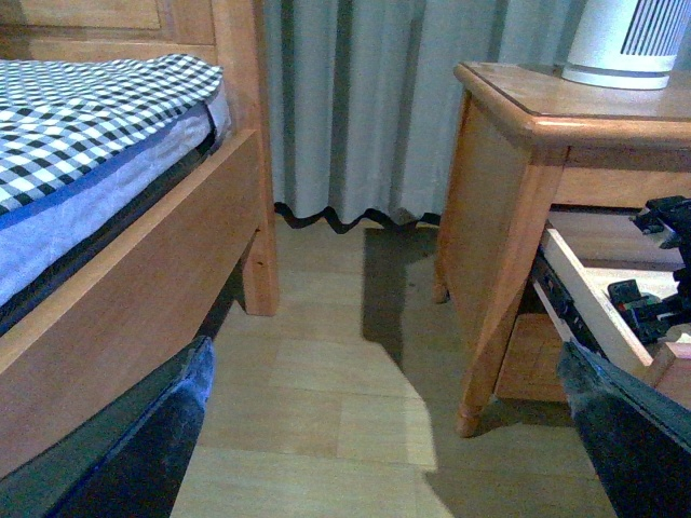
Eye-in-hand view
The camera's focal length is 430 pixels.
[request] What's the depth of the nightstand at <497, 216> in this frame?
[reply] 51.6 cm.
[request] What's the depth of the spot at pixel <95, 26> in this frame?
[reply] 61.5 cm.
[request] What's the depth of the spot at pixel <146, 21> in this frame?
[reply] 60.8 cm.
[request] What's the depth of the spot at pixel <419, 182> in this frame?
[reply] 109.2 cm.
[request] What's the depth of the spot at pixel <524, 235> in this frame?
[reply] 47.0 cm.
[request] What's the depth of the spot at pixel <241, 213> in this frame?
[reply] 60.2 cm.
